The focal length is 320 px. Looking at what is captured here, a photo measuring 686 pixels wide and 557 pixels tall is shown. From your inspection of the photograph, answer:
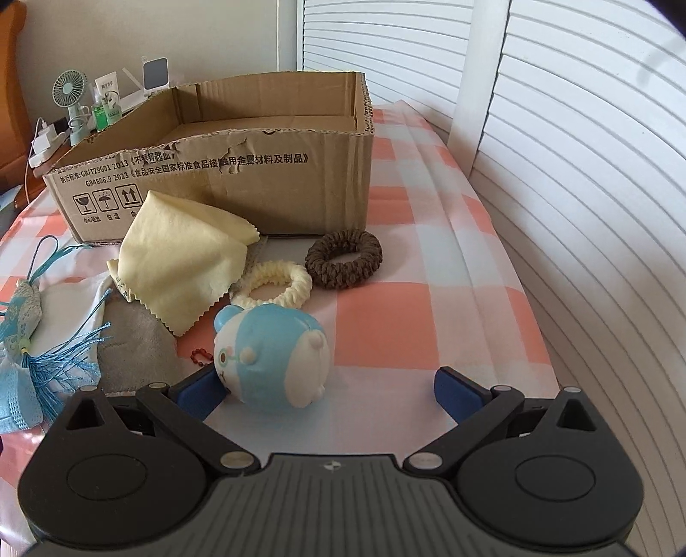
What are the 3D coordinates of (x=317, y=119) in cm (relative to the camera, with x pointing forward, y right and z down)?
(35.3, -1.9, -21.5)

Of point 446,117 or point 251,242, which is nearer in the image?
point 251,242

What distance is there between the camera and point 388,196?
253 mm

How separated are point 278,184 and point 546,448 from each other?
0.599ft

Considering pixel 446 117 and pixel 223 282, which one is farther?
pixel 446 117

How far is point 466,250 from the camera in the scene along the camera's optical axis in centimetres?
21.4

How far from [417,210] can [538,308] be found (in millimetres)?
196

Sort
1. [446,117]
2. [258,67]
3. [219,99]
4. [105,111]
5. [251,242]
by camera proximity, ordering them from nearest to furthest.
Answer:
[251,242], [219,99], [446,117], [105,111], [258,67]

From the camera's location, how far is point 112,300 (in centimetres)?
15.6

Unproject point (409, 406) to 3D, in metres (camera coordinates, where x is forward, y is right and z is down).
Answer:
(0.141, 0.036, 0.053)

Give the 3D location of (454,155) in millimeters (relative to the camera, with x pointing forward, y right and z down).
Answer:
(356, 153, -174)

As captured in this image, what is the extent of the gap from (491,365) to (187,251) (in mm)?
175

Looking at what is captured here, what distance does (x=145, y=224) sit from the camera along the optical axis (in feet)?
0.53

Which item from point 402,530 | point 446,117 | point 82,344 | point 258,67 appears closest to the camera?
point 402,530

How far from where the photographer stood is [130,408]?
7.0cm

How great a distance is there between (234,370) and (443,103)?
1.502ft

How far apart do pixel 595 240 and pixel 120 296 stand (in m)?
0.37

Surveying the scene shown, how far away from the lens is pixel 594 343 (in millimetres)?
239

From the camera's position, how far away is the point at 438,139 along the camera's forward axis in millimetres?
355

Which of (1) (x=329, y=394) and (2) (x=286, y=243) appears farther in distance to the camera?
(2) (x=286, y=243)

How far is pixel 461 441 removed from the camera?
0.06 meters

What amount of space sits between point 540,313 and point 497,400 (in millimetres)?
292

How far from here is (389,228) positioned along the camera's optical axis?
0.740 feet
